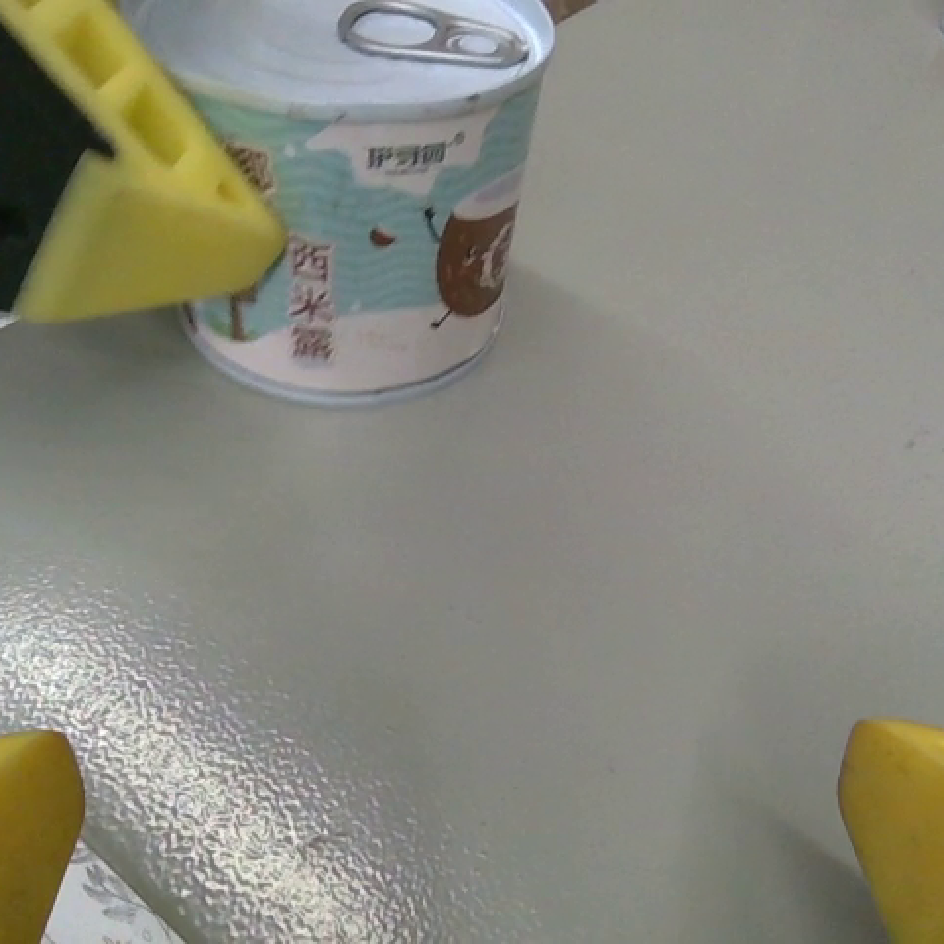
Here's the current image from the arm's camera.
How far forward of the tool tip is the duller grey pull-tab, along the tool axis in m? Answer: 0.08 meters
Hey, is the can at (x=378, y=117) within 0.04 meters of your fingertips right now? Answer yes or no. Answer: no
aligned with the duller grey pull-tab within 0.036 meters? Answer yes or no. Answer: no
